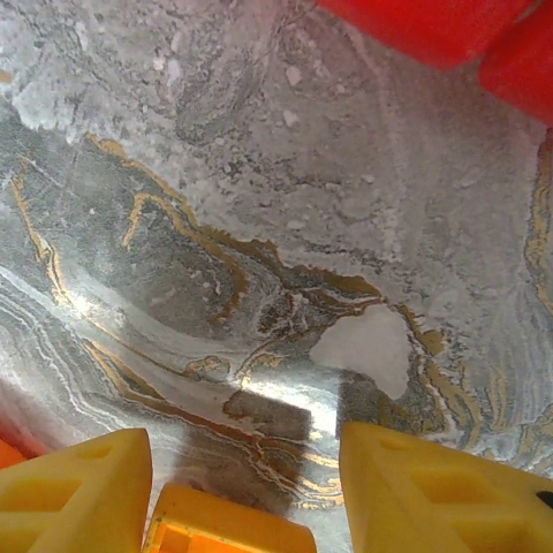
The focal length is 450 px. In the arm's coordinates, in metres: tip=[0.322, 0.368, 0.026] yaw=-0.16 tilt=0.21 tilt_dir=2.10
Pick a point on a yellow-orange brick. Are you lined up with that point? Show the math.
Yellow-orange brick: pixel (229, 529)
Spot straight below the gripper: (250, 425)
Gap right in the image ≈ -0.003 m
Gap up in the image ≈ -0.014 m
Image right, in the arm's axes = (cos(yaw), sin(yaw)) = (cos(-0.16), sin(-0.16)) = (0.987, -0.159)
Image up, in the arm's axes = (-sin(yaw), cos(yaw)) = (0.159, 0.987)
Move = gap right · image right + gap up · image up = -0.003 · (0.987, -0.159) + (-0.014) · (0.159, 0.987) = (-0.005, -0.013) m
Goal = tip + move = (0.322, 0.368) + (-0.005, -0.013) = (0.317, 0.355) m
Distance to move = √((-0.005)² + (-0.013)²) = 0.014 m
Lined up (within 0.02 m)? 0.014 < 0.02, so yes
